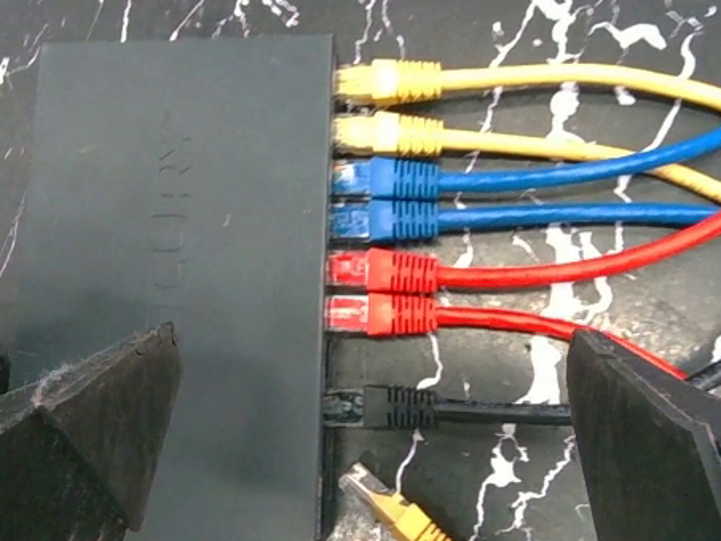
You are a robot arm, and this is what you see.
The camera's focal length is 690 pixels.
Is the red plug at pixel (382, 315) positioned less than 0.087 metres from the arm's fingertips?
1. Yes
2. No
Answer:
1
